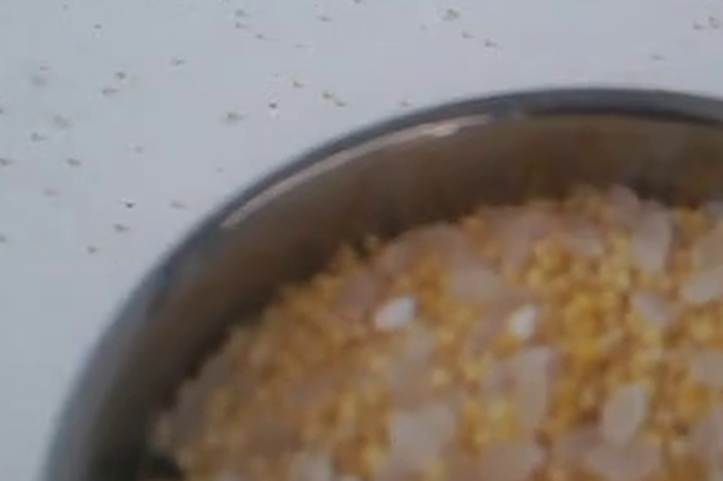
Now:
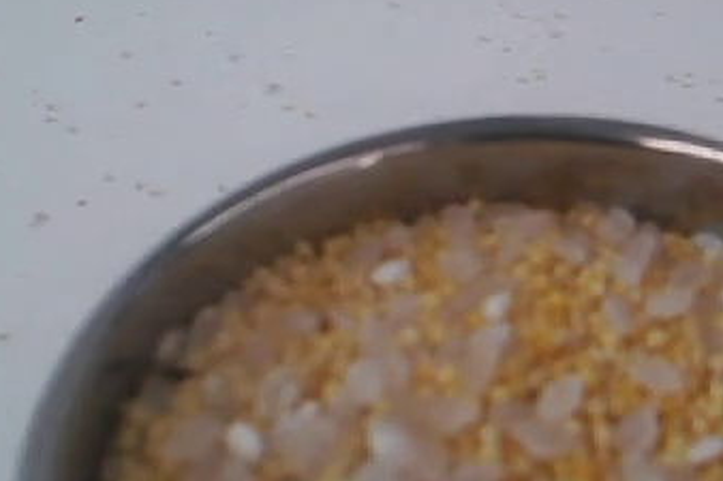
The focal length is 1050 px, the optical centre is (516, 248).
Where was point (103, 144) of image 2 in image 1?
[283, 58]
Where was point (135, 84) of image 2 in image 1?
[313, 4]
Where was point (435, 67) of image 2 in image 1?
[606, 11]
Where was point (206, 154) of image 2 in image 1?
[381, 76]
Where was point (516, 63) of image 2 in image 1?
[688, 13]
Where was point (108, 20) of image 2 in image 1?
out of view
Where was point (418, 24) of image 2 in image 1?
out of view
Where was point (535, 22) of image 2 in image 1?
out of view
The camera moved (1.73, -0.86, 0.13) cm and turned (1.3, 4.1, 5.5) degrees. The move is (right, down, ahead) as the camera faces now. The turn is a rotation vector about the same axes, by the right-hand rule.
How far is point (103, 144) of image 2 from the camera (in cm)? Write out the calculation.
In image 1: (283, 58)
Lens distortion: small
Without the rotation = (283, 58) rotated by (-1.3, -4.1, -5.5) degrees = (187, 106)
Parallax in x = 187 − 103 = 84 px
Pixels from centre = 187 − 516 = -329 px
Depth = (focal length × move right − pixels from centre × move ahead) ÷ parallax = (1050 × 1.73 − (-329) × 0.13) ÷ 84 = (1816.5 − (-42.77)) ÷ 84 = 1859.27 ÷ 84 = 22.1 cm
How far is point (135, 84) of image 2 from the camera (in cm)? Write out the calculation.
In image 1: (313, 4)
Lens distortion: small
Without the rotation = (313, 4) rotated by (-1.3, -4.1, -5.5) degrees = (213, 49)
Parallax in x = 213 − 135 = 78 px
Pixels from centre = 213 − 516 = -303 px
Depth = (focal length × move right − pixels from centre × move ahead) ÷ parallax = (1050 × 1.73 − (-303) × 0.13) ÷ 78 = (1816.5 − (-39.39)) ÷ 78 = 1855.89 ÷ 78 = 23.8 cm
